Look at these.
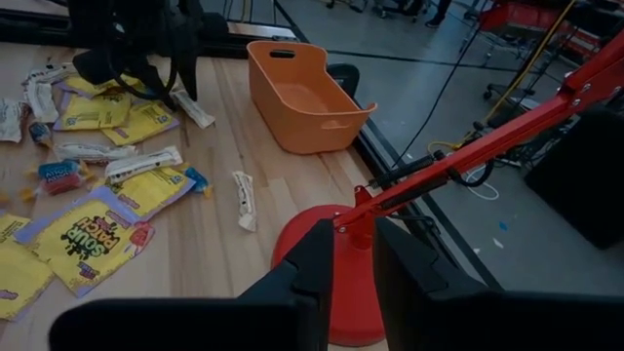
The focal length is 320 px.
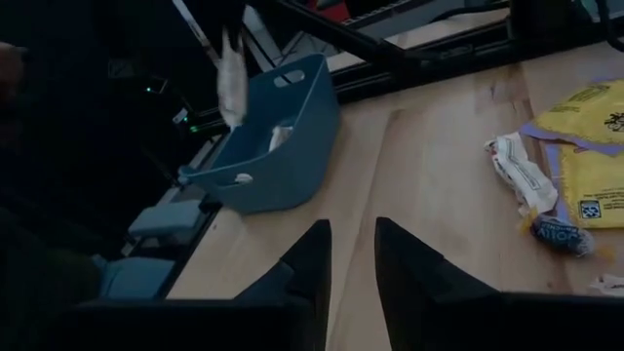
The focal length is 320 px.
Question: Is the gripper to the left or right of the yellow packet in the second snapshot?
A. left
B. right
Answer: A. left

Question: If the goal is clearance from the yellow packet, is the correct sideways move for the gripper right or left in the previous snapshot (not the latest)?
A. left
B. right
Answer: B. right

